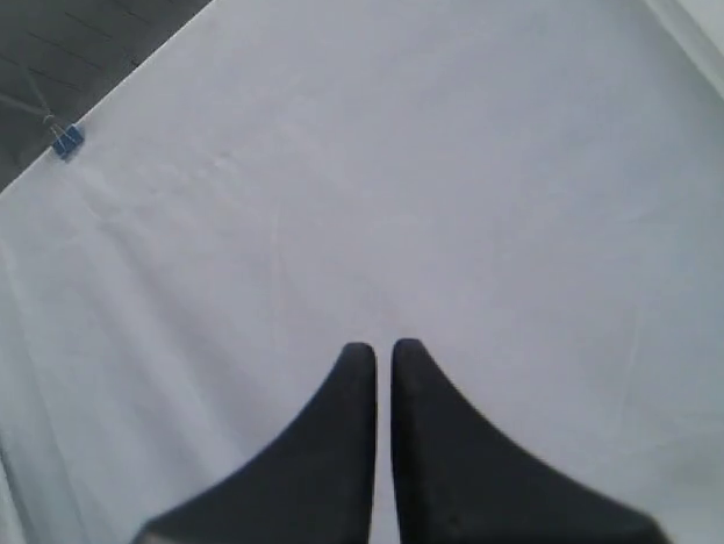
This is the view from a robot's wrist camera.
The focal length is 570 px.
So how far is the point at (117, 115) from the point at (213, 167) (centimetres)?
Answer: About 19.2 centimeters, straight-line.
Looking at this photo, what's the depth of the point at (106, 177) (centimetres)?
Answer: The point at (106, 177) sits about 84.6 centimeters away.
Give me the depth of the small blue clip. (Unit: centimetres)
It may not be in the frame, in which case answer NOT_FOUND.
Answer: Around 86.6 centimeters.
